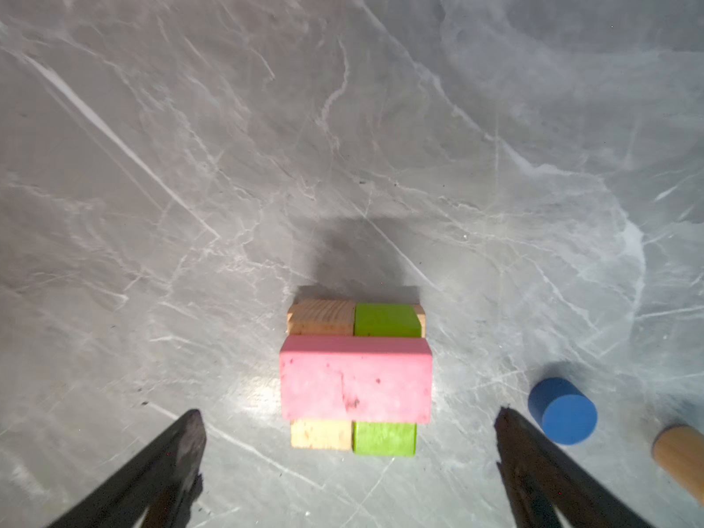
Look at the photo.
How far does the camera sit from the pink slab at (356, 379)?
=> About 118 millimetres.
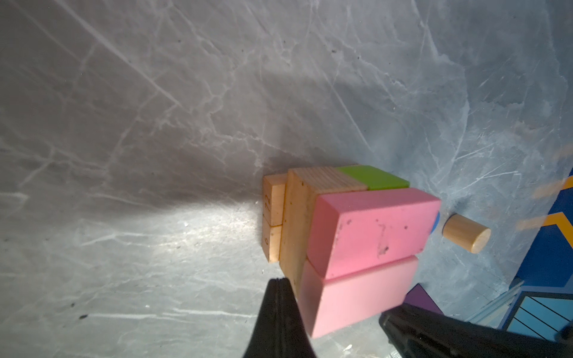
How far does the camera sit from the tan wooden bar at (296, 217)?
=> About 101 millimetres.
